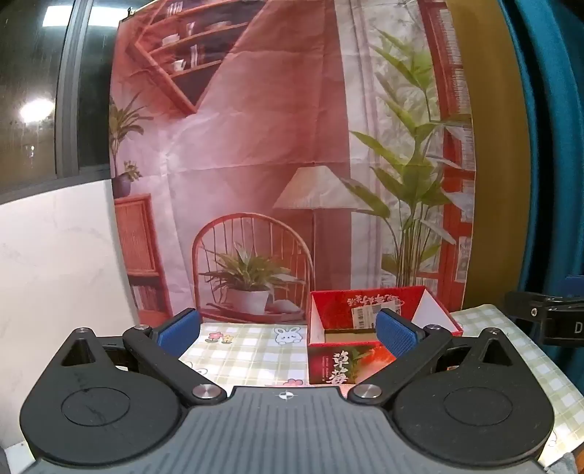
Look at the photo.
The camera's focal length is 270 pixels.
<question>Estimate the true distance between the white wall seen at <55, 274> and the point at <501, 148>. Report lengths in centimetres. Number only.</question>
<answer>172.6</answer>
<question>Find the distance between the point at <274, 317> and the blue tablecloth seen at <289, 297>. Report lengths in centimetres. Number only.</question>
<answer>Not in frame</answer>
<question>Checking: how far is the checked tablecloth seen at <248, 350> from my camera right now? Report lengths in centimetres. Number only.</question>
<answer>65.9</answer>
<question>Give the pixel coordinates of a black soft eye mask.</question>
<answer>No black soft eye mask visible</answer>
<question>Could you estimate how far the point at <337, 301> is from the camera? Report lengths in centimetres. Number only.</question>
<answer>69.2</answer>
